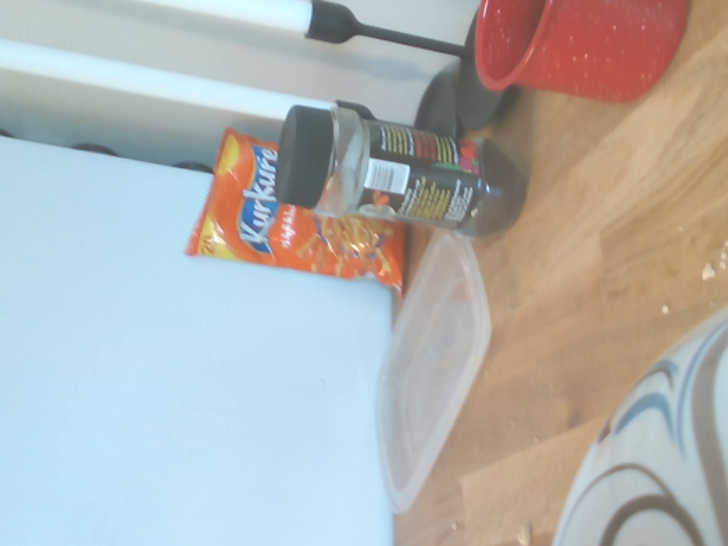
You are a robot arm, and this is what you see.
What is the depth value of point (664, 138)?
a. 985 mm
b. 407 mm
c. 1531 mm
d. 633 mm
b
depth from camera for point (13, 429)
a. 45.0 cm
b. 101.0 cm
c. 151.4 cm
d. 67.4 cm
d
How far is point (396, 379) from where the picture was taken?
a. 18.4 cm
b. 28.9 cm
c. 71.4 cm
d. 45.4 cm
c
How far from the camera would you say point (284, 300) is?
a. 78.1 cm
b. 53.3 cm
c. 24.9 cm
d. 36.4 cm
a
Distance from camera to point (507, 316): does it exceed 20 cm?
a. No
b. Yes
b
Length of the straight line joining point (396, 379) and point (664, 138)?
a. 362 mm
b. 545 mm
a
